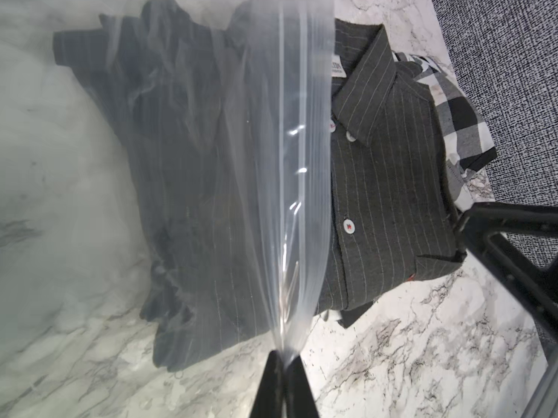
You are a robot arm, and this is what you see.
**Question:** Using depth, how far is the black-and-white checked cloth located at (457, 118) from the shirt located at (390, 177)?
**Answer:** About 16.6 centimetres

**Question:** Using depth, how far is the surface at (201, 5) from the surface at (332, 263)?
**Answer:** About 22.0 centimetres

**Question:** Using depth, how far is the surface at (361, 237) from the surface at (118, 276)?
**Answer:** About 17.1 centimetres

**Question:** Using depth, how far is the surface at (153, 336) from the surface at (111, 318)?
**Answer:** About 2.7 centimetres

